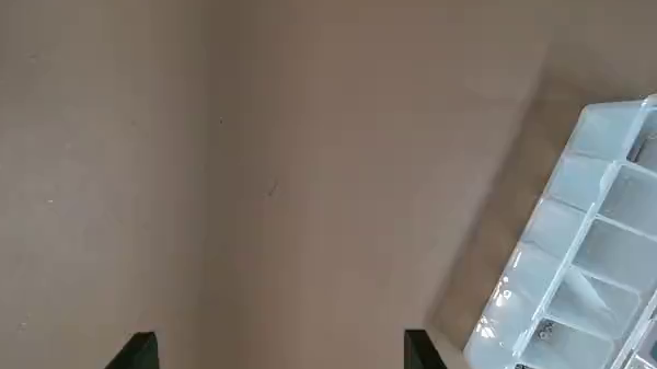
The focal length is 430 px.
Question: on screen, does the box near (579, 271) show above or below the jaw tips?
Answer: above

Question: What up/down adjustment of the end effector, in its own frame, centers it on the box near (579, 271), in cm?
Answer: 6.7 centimetres down

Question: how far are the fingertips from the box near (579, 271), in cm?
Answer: 40.4 centimetres

